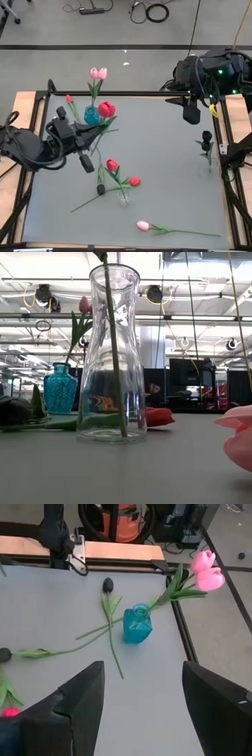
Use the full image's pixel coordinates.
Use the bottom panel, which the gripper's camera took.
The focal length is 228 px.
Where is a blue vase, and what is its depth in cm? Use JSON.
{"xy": [136, 624], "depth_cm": 56.3}
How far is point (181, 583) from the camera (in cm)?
45.3
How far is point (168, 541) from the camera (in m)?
2.38
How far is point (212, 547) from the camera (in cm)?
249.8
